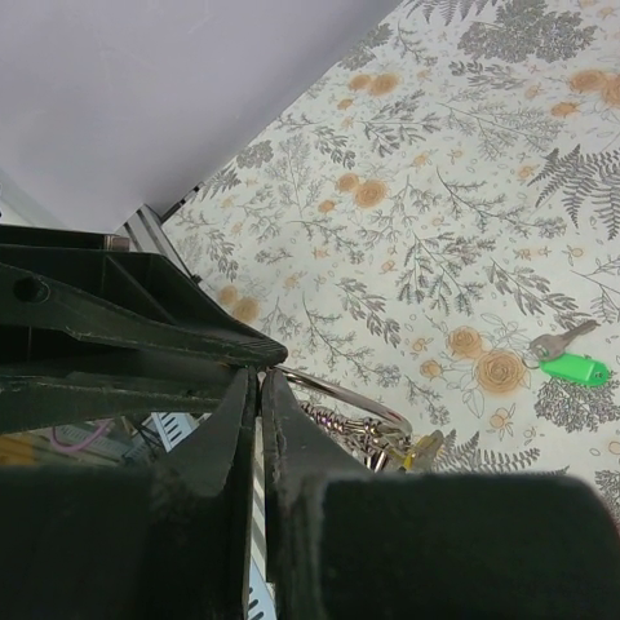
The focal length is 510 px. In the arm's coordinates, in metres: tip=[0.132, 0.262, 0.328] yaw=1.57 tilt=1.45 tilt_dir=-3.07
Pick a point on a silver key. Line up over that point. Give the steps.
Silver key: pixel (548, 348)
Going straight down, the gripper lands at: (479, 530)
Offset right in the image ≈ 0.083 m
Offset up in the image ≈ 0.133 m
Image right, in the arm's axes = (cos(yaw), sin(yaw)) = (cos(1.57), sin(1.57)) = (0.001, 1.000)
Image up, in the arm's axes = (-sin(yaw), cos(yaw)) = (-1.000, 0.001)
Move = offset right * image right + offset up * image up = 0.083 * (0.001, 1.000) + 0.133 * (-1.000, 0.001) = (-0.133, 0.083) m
Target = tip + move = (0.132, 0.262) + (-0.133, 0.083) = (-0.001, 0.345) m
Distance to move = sqrt((-0.133)^2 + 0.083^2) = 0.157 m
Lined up before moving (within 0.02 m)? 0.157 >= 0.02, so no
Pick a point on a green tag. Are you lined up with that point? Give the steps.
Green tag: pixel (576, 368)
Going straight down, the gripper lands at: (479, 530)
Offset right in the image ≈ 0.097 m
Offset up in the image ≈ 0.110 m
Image right, in the arm's axes = (cos(yaw), sin(yaw)) = (cos(1.57), sin(1.57)) = (0.001, 1.000)
Image up, in the arm's axes = (-sin(yaw), cos(yaw)) = (-1.000, 0.001)
Move = offset right * image right + offset up * image up = 0.097 * (0.001, 1.000) + 0.110 * (-1.000, 0.001) = (-0.110, 0.097) m
Target = tip + move = (0.132, 0.262) + (-0.110, 0.097) = (0.022, 0.359) m
Distance to move = sqrt((-0.110)^2 + 0.097^2) = 0.147 m
Lined up (within 0.02 m)? 0.147 >= 0.02, so no
